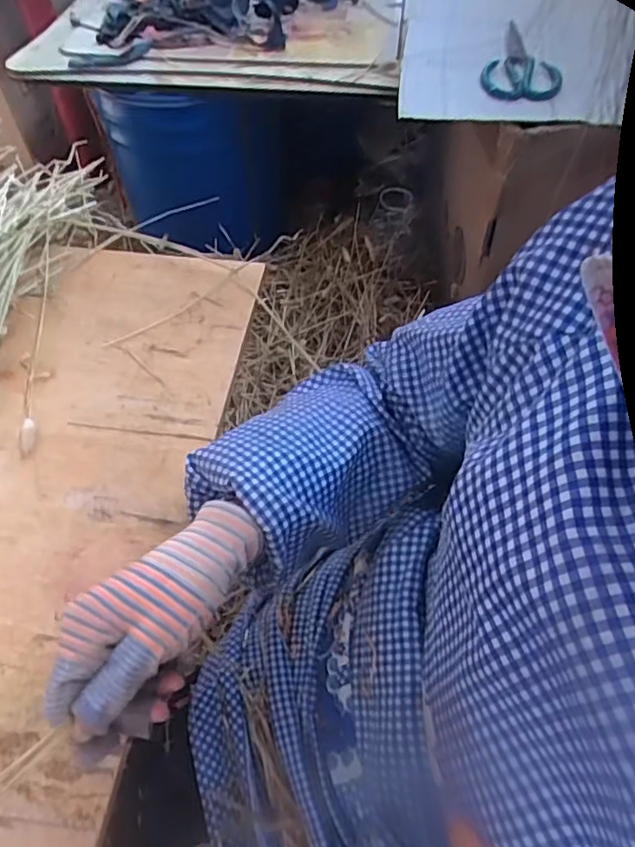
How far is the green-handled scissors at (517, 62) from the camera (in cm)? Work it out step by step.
Opposite edges: (506, 33), (560, 91)
Real size across the line of sight ≈ 11.0 cm
Size in the image = √((560 - 506)² + (91 - 33)²) = 79 px
Focal length ≈ 590 px
Depth = focal length · real size / size in the image = 590 · 11.0 / 79 = 82.2 cm
